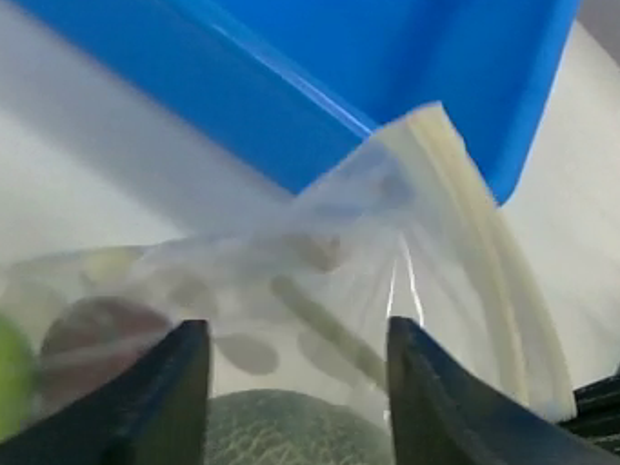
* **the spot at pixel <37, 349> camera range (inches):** 14
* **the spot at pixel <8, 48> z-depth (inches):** 16
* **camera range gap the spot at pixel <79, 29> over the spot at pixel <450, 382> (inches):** 11
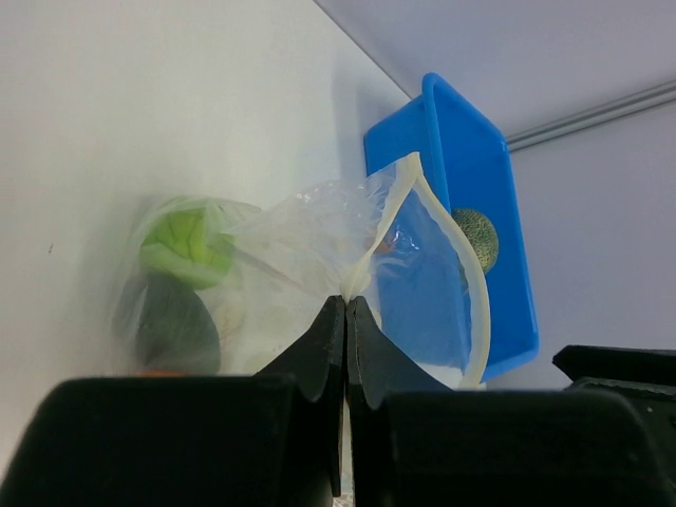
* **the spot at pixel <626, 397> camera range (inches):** 6
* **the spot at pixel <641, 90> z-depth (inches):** 30
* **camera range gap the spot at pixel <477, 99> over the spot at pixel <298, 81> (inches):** 11
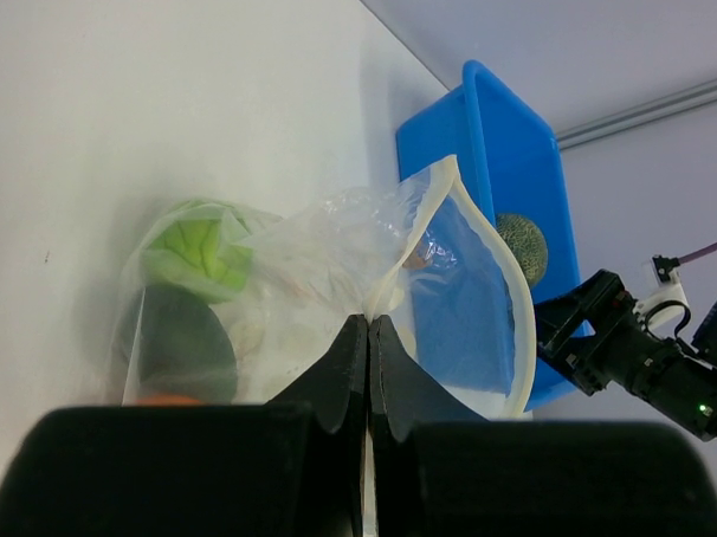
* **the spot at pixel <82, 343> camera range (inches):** 11
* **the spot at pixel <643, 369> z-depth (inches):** 16
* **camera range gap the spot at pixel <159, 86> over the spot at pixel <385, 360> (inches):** 10
